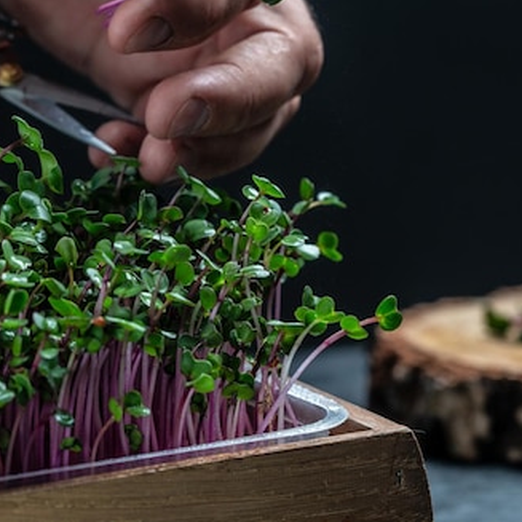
I want to know how far the metal blade at (x=69, y=98) is from the camera. Tell me briefly.
About 48.8cm from the camera.
